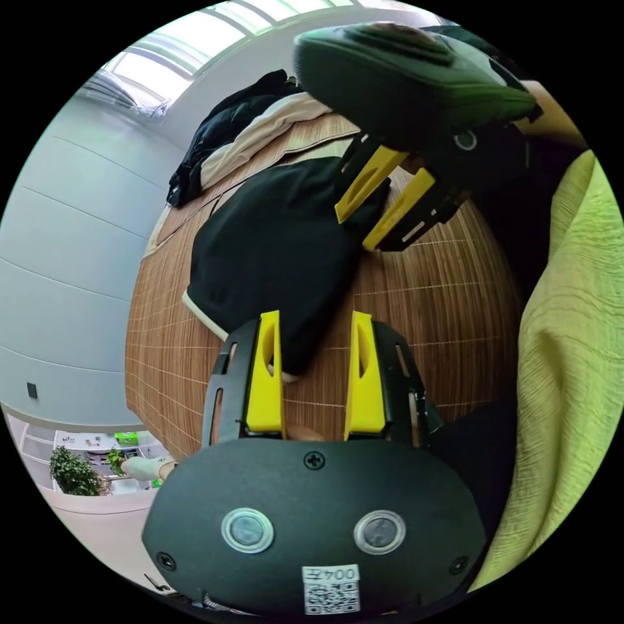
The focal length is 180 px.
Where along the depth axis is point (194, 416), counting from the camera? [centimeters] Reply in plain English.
That's 32.6cm.
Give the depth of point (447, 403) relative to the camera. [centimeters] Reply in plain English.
The camera is 16.4cm from point (447, 403).
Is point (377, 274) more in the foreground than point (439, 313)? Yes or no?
no
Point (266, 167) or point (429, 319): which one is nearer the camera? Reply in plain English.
Point (429, 319) is closest.
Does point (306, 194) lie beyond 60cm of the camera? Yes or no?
no
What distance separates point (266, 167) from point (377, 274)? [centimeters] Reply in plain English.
Close to 42.9cm.
